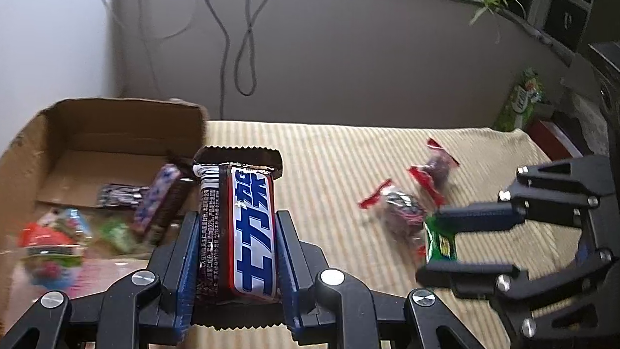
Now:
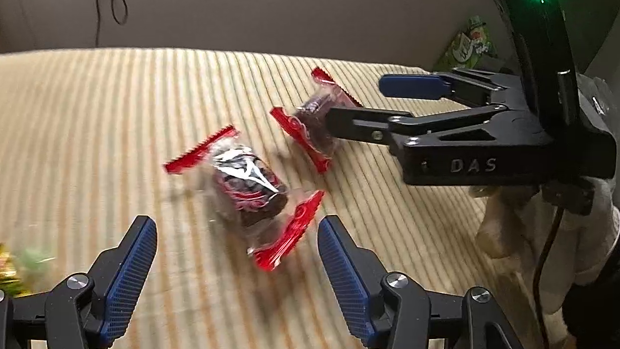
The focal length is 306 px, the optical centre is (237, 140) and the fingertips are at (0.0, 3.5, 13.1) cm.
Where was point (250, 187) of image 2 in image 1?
[414, 211]
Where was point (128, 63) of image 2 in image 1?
[306, 136]
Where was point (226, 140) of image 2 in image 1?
[389, 187]
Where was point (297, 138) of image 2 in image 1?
[424, 185]
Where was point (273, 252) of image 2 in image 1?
[424, 251]
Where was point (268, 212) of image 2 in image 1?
[423, 226]
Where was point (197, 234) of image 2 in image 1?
[381, 243]
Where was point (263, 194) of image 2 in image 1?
[421, 215]
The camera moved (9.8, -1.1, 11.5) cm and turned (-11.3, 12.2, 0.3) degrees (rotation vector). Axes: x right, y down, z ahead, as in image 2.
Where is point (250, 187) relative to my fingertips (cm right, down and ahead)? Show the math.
Match in image 1: (414, 211)
Lens distortion: too large to triangulate
Depth: about 15.7 cm
Right of the camera = (x - centre x) * depth / focal length = (250 - 237) * 15.7 / 306 = 0.7 cm
Down from the camera = (y - centre y) * depth / focal length = (187 - 140) * 15.7 / 306 = 2.4 cm
Offset = (right, down, depth) - fingertips = (0.7, 2.4, 15.7) - (0.0, 3.5, 13.1) = (0.7, -1.1, 2.6) cm
Between the fingers? no
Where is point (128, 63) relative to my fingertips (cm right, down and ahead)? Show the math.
Match in image 1: (306, 136)
Lens distortion: too large to triangulate
Depth: about 24.4 cm
Right of the camera: about -9.3 cm
Down from the camera: about -6.6 cm
Offset = (right, down, depth) - fingertips = (-9.3, -6.6, 24.4) - (0.0, 3.5, 13.1) = (-9.3, -10.1, 11.3) cm
Between the fingers? no
